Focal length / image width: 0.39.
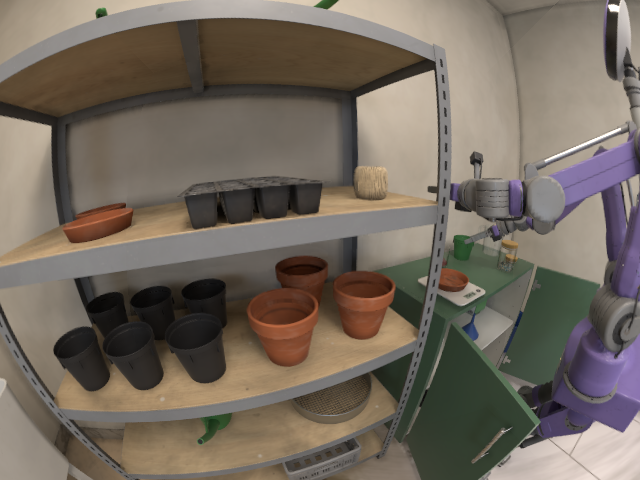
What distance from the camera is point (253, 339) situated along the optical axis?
0.598 meters

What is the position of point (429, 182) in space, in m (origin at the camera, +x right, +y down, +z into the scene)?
(0.489, -0.257, 1.012)

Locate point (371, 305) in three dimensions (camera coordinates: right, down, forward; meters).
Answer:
(0.115, 0.146, 0.530)

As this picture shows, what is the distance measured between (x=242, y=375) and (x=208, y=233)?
349 millimetres

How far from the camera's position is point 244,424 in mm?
639

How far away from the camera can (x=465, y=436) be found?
45.4cm

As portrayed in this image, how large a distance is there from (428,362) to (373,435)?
52.1cm

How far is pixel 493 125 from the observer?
3.709 feet

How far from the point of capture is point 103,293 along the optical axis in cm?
59.9

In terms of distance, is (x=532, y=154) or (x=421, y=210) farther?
(x=532, y=154)

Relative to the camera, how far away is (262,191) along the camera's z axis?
331mm

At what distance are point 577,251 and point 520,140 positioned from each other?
89.7 cm

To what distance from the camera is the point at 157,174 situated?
0.600 metres

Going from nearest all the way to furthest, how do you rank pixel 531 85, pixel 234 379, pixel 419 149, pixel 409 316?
pixel 234 379 → pixel 409 316 → pixel 419 149 → pixel 531 85

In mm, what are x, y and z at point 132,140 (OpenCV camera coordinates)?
(-549, -292, 538)

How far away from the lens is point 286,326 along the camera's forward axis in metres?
0.440

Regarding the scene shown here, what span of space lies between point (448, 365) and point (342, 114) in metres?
0.875

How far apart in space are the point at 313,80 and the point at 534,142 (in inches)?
65.60

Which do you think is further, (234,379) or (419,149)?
(419,149)

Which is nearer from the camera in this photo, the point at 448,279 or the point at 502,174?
the point at 448,279

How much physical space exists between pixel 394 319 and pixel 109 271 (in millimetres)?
683

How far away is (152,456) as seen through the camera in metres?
0.435

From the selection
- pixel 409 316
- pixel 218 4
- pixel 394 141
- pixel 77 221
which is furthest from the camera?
pixel 394 141
